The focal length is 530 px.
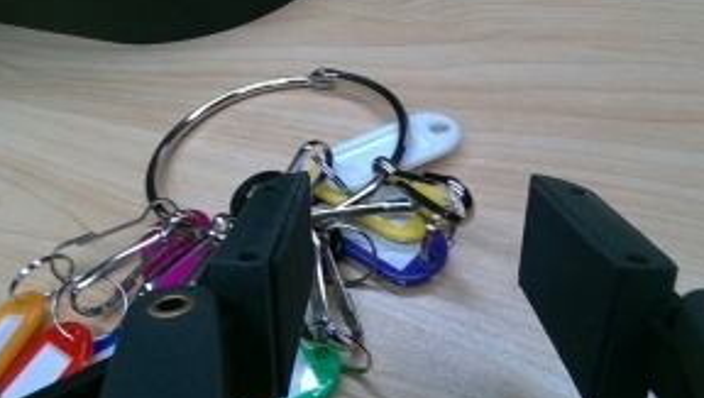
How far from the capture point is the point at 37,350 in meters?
0.138

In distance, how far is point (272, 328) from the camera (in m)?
0.075

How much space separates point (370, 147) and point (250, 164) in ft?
0.142

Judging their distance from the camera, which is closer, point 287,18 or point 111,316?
point 111,316

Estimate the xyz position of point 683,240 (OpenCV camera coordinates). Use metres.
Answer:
(0.089, 0.011, 0.138)

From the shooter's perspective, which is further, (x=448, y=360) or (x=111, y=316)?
(x=111, y=316)

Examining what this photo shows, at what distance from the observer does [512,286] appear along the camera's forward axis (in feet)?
0.452

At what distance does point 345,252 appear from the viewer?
0.483 ft

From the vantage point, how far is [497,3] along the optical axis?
22.6cm

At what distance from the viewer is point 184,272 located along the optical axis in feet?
0.460

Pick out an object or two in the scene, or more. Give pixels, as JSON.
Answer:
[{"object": "steel key ring", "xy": [226, 108]}]

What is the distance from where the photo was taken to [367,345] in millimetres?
134

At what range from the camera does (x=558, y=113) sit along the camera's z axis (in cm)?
17.7

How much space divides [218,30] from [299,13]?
37mm

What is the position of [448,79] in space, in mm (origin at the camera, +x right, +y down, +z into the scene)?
(36, -45, 197)

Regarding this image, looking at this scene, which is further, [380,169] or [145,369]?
[380,169]

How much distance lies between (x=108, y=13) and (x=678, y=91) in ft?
0.759

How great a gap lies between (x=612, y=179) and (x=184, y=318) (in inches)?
5.27
